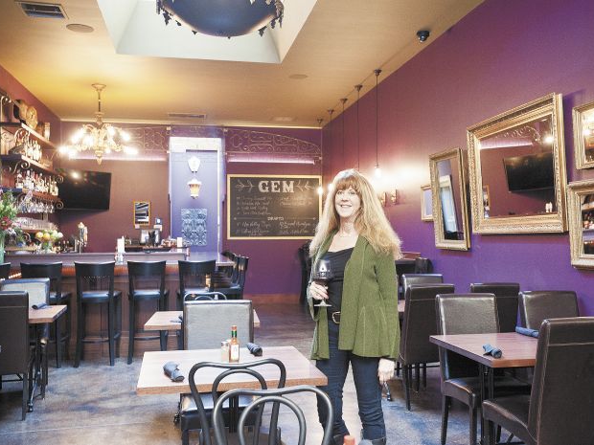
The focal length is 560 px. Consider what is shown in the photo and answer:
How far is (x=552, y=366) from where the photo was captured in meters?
2.36

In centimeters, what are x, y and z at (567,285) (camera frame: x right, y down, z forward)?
(201, 47, 413)

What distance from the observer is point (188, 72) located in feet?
24.3

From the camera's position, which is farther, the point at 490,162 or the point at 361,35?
the point at 361,35

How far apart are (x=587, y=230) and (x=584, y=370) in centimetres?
178

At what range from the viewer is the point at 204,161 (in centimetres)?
1103

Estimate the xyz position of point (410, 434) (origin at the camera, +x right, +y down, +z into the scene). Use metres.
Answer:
(0.75, 1.41, 3.70)

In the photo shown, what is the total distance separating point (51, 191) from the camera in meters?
9.20

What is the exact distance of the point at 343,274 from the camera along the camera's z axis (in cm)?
258

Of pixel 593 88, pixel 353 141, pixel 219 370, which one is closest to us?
pixel 219 370

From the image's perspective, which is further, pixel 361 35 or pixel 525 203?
pixel 361 35

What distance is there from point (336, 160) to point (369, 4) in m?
5.08

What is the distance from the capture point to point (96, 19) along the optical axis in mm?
5635

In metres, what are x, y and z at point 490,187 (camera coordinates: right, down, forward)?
(1.77, -0.32, 5.10)

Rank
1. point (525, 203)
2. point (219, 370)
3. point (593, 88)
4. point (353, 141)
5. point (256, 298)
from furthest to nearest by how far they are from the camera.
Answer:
point (256, 298)
point (353, 141)
point (525, 203)
point (593, 88)
point (219, 370)

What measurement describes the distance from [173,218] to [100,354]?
16.0 ft

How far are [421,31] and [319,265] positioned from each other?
4249 mm

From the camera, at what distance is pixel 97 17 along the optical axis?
18.3ft

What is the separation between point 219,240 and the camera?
35.9ft

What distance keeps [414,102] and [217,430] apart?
5.81 metres

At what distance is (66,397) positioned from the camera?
15.4ft

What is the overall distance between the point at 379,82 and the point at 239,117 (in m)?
3.32
